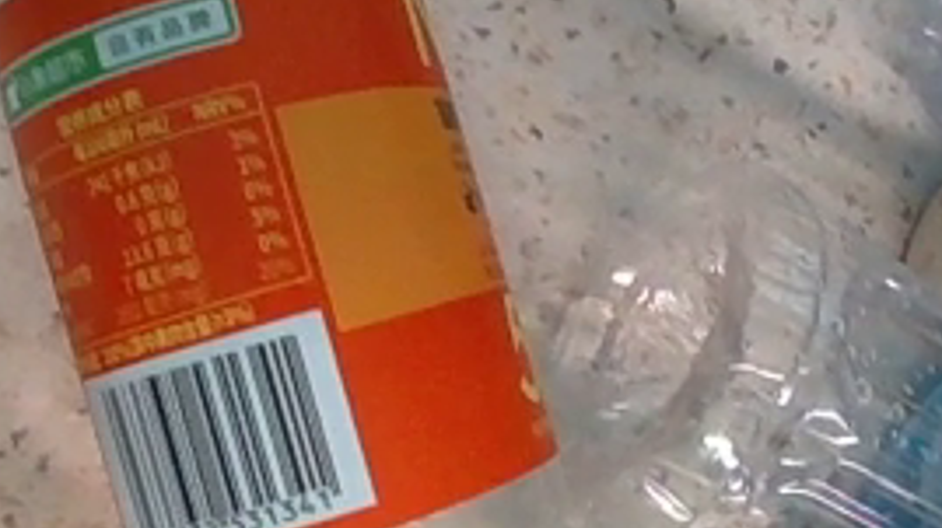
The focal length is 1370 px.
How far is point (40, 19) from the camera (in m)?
0.164
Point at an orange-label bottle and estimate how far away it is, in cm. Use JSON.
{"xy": [271, 250], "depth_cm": 16.0}
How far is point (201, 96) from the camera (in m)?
0.160
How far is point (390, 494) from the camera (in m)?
0.160
